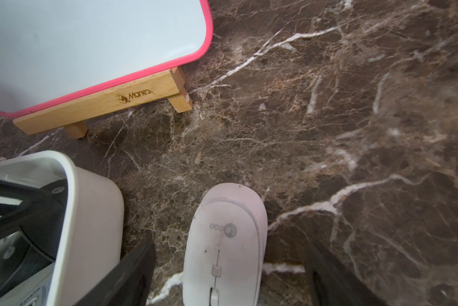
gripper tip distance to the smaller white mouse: 0.034m
